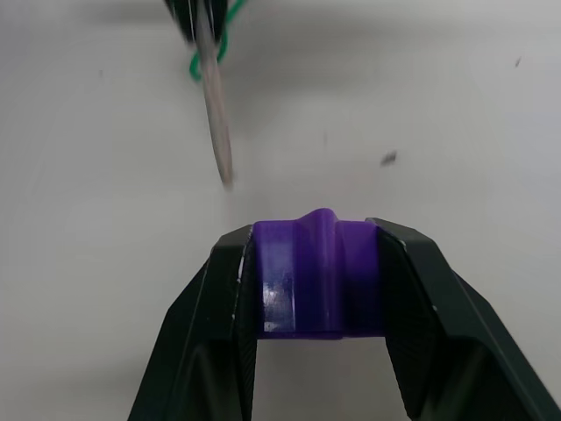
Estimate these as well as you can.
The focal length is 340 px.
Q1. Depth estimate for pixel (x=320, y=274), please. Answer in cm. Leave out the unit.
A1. 7.8

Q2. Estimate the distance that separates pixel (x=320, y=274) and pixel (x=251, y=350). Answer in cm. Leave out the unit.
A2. 2.2

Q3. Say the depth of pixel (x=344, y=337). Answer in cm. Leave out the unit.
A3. 7.7

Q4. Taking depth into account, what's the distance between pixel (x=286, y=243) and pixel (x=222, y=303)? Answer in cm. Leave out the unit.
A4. 2.6

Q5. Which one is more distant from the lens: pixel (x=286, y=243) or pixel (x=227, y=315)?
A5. pixel (x=286, y=243)

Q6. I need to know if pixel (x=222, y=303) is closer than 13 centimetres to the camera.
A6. yes

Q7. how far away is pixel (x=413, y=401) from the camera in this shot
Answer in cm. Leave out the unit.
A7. 6.7

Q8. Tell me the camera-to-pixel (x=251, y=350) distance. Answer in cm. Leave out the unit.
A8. 7.1

